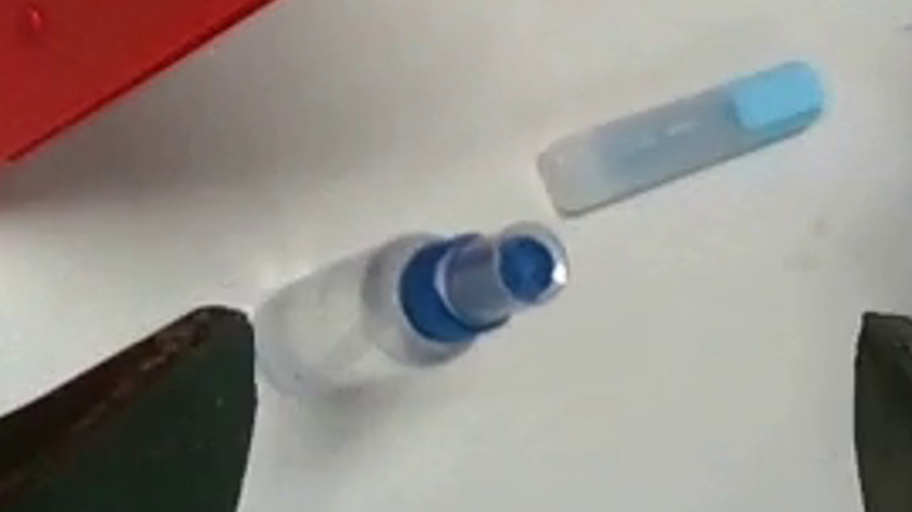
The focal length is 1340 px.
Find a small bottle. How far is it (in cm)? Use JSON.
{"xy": [391, 313], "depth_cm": 29.6}
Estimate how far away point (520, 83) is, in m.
0.432
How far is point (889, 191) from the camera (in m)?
0.512
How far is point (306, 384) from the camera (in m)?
0.354
